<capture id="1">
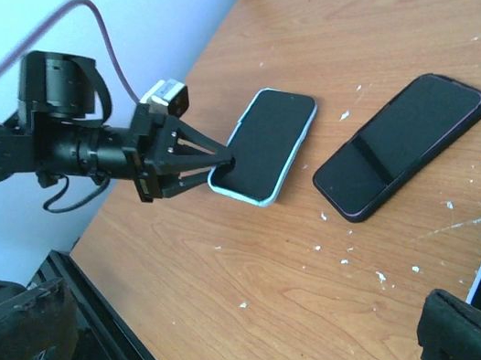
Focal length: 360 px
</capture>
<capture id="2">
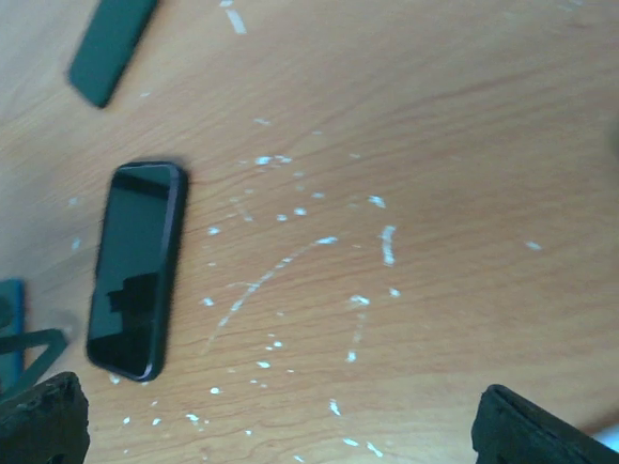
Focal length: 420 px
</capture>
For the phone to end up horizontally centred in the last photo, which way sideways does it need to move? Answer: right
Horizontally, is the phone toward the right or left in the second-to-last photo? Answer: right
